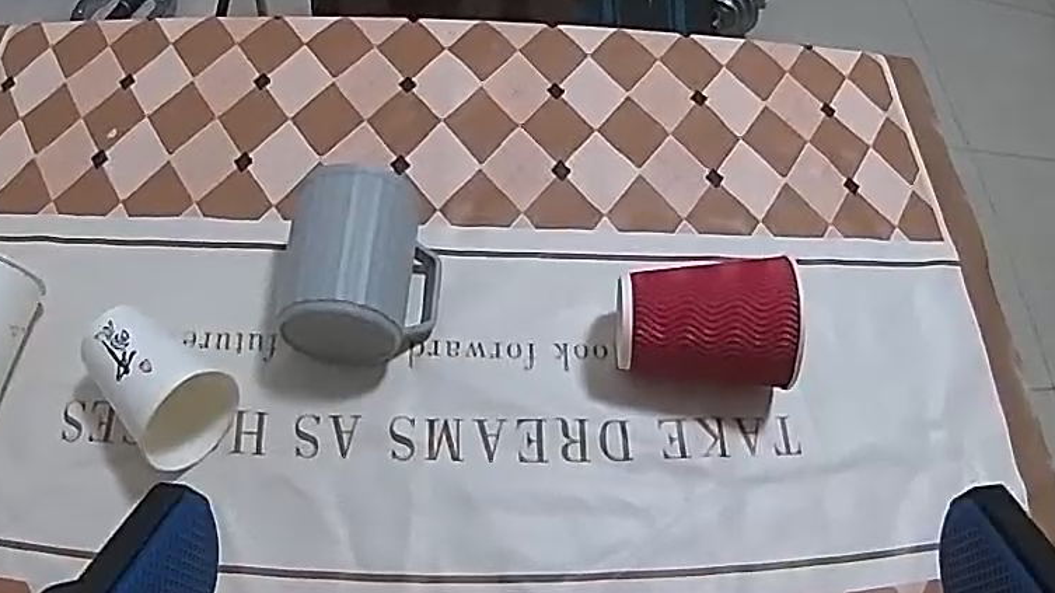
### Suppose an object were set at the exact midpoint of the red ribbed paper cup located at (729, 320) and the grey mug. Would it show up right of the red ribbed paper cup located at (729, 320) in the image?
no

### If a cloth were dragged sideways across the view toward the left, which would be the final one it met, the red ribbed paper cup located at (729, 320) or the grey mug?
the grey mug

### Suppose a haze effect is added that grows stronger toward the bottom of the picture; which of the white paper cup located at (168, 396) or the grey mug looks hazier?
the white paper cup

### Would the white paper cup located at (168, 396) have a smaller row number than the grey mug in an image array where row 0 is the top?
no

